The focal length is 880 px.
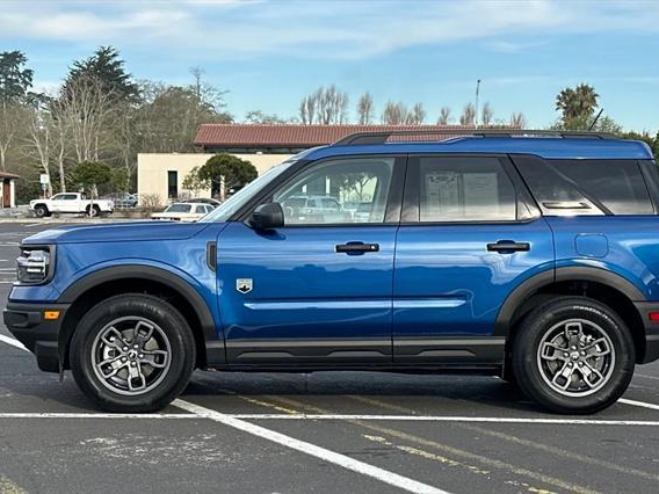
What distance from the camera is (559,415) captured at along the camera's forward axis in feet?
21.2

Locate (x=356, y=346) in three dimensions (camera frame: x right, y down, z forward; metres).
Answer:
(0.19, 0.70, 6.21)

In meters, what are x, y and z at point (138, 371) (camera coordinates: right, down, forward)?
(-1.36, 0.89, 6.34)

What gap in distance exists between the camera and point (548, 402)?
639 cm

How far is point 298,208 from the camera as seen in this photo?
6.35m

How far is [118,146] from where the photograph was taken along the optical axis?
7721 cm

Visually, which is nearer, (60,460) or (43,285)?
(60,460)

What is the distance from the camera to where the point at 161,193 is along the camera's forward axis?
2446 inches

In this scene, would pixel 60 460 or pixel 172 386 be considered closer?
pixel 60 460

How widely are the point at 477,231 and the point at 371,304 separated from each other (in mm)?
917

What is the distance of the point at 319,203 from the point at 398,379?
6.97 feet

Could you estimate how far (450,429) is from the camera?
6005mm

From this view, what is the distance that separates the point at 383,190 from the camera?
641 cm

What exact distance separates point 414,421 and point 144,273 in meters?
2.16

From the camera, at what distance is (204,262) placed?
6.20 meters

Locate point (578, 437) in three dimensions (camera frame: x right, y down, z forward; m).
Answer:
(1.65, 1.26, 5.85)

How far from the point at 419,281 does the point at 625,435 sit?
1723 mm

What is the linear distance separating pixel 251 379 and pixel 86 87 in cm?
7014

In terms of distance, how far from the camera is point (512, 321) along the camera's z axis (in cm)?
637

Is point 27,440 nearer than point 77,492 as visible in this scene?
No

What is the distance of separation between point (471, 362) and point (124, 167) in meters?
74.8
